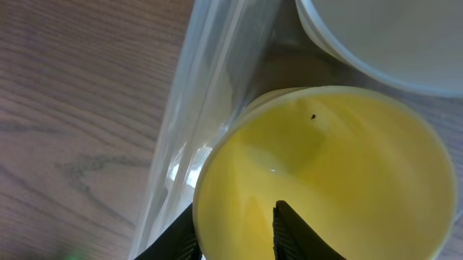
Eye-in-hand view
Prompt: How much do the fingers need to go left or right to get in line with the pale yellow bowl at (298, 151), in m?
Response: 0.040 metres to the right to line up with the pale yellow bowl at (298, 151).

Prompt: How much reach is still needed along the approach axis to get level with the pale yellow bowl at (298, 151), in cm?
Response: Looks like 5.1 centimetres.

